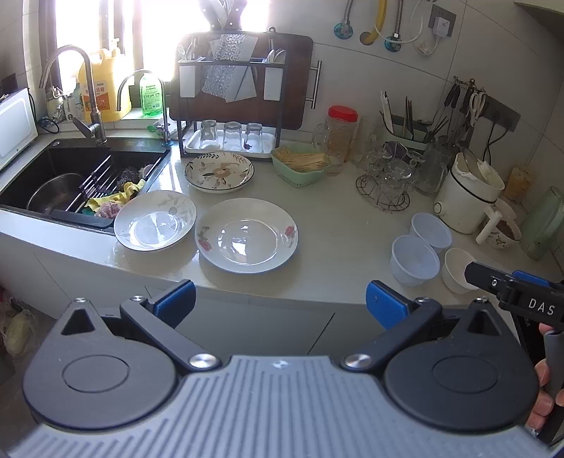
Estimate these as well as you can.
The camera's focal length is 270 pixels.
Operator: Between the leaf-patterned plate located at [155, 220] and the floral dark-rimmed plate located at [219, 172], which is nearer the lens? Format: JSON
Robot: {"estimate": "leaf-patterned plate"}
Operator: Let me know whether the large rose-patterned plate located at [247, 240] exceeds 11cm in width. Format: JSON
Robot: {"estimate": true}
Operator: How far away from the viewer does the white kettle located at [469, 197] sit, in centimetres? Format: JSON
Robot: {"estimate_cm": 58.3}
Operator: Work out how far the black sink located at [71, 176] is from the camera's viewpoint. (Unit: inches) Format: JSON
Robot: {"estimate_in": 33.1}
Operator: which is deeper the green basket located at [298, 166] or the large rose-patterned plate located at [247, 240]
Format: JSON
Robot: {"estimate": "green basket"}
